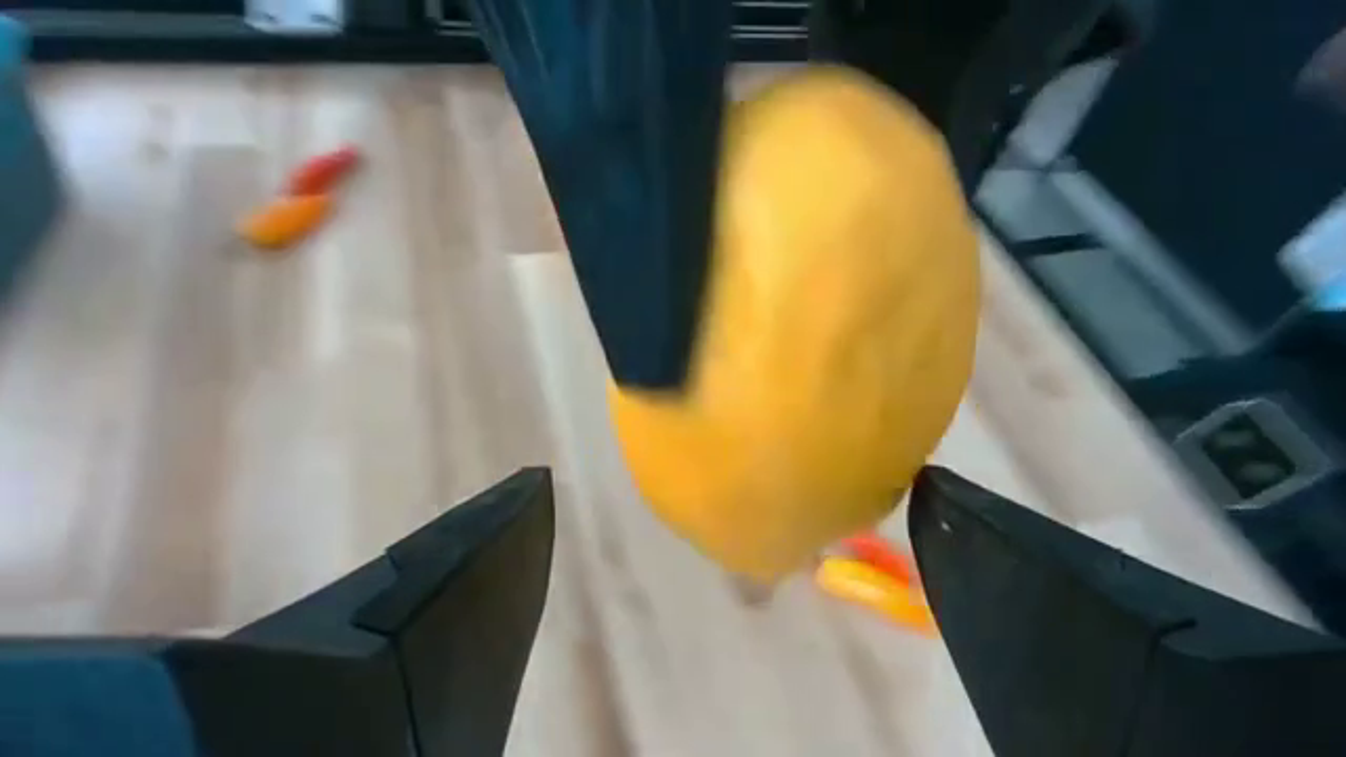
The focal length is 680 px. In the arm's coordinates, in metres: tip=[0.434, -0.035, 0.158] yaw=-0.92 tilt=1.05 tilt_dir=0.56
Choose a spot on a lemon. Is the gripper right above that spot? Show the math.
Lemon: pixel (810, 316)
Spot straight below the gripper: (740, 502)
Gap right in the picture ≈ 0.002 m
Gap up in the picture ≈ 0.006 m
Picture right, in the arm's axes = (cos(yaw), sin(yaw)) = (cos(-0.92), sin(-0.92)) = (0.606, -0.796)
Picture up, in the arm's axes = (-sin(yaw), cos(yaw)) = (0.796, 0.606)
Move = gap right × picture right + gap up × picture up = 0.002 × (0.606, -0.796) + 0.006 × (0.796, 0.606) = (0.006, 0.002) m
New position = tip + move = (0.434, -0.035) + (0.006, 0.002) = (0.440, -0.033) m
Length of the move = √(0.006² + 0.002²) = 0.006 m
Lined up (within 0.02 m)? 0.006 < 0.02, so yes
